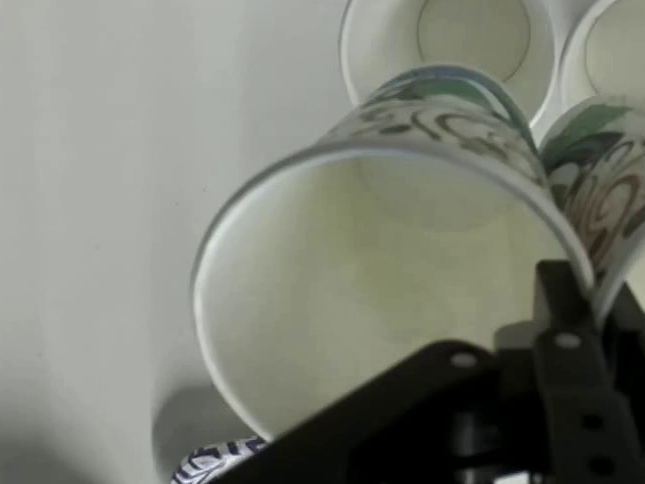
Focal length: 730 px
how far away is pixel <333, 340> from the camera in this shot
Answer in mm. 208 millimetres
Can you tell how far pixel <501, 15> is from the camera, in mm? 388 millimetres
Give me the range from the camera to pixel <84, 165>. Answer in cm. 50.9 centimetres
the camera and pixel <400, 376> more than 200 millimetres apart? no
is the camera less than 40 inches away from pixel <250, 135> yes
